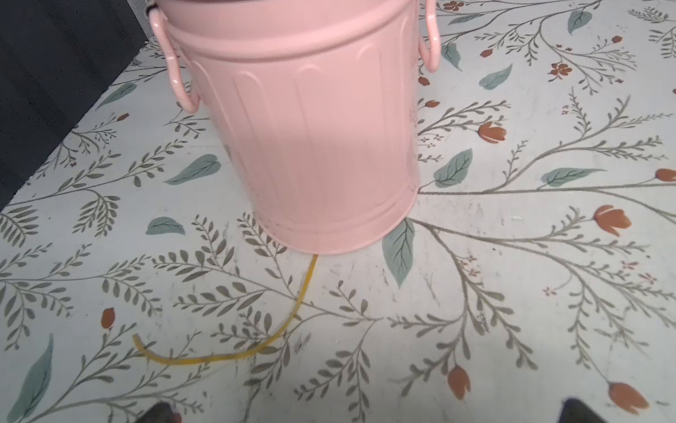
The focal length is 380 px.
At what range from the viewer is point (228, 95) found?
130 millimetres

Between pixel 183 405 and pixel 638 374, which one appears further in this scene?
pixel 183 405

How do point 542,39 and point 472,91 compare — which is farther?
point 542,39

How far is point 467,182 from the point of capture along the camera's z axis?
7.77 inches

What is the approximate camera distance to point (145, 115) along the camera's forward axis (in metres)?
0.28

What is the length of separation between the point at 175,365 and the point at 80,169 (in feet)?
0.51

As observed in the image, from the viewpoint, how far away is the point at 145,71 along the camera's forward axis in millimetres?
317

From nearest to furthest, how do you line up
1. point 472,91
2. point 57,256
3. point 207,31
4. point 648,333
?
point 207,31
point 648,333
point 57,256
point 472,91

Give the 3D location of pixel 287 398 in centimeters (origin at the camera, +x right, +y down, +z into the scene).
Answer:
(-1.9, 6.7, 15.1)

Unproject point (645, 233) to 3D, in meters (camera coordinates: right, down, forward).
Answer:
(0.138, 0.009, 0.163)

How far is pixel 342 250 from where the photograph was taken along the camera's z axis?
184mm

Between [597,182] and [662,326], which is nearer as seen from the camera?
[662,326]

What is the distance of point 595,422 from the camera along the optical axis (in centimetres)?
8.0

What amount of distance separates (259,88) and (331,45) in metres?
0.03

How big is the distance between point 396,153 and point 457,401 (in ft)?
0.30

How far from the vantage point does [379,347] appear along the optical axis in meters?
0.16

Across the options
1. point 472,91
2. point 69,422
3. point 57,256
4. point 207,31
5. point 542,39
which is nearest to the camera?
point 207,31

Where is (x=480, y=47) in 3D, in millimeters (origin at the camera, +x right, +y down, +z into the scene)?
(102, -109, 264)

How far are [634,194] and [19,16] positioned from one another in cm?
42.2

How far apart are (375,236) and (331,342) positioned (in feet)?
0.17

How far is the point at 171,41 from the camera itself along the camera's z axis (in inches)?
5.34

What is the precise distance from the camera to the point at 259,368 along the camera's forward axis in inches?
6.30

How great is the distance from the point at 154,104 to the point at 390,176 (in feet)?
0.67
